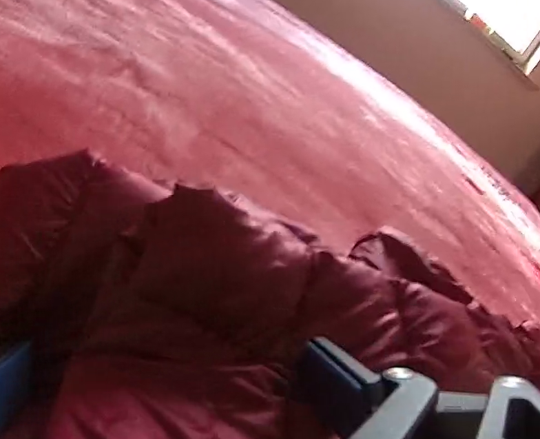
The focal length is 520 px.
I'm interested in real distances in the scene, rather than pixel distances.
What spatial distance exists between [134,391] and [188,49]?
15.20 inches

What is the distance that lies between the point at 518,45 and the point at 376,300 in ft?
8.387

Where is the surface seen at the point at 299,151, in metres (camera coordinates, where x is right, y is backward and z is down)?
(0.025, -0.413, -0.053)

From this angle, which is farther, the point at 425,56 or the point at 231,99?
the point at 425,56

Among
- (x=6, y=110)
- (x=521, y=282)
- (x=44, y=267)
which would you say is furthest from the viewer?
(x=521, y=282)

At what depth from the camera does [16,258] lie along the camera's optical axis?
0.126 meters

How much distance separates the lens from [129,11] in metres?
0.449

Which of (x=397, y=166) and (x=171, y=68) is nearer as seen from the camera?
(x=171, y=68)

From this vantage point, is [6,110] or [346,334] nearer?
[346,334]

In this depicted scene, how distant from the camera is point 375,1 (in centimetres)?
216.2

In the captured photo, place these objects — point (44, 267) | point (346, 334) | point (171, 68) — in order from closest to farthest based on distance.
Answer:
1. point (44, 267)
2. point (346, 334)
3. point (171, 68)

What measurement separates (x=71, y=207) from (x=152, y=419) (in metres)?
0.062

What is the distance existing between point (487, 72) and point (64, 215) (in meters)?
2.488

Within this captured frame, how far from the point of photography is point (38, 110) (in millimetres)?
249

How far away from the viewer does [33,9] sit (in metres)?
0.339

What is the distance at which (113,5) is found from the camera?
1.437ft

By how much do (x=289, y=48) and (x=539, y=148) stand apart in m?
2.078

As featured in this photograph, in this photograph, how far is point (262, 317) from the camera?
0.476ft

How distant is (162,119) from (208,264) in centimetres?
20.2

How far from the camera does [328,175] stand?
1.365ft

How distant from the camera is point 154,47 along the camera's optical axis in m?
0.409

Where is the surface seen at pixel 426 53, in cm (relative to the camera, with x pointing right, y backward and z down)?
(74.1, -224.5, -75.1)

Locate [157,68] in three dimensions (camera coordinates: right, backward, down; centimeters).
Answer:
(-8.3, -37.7, -11.5)
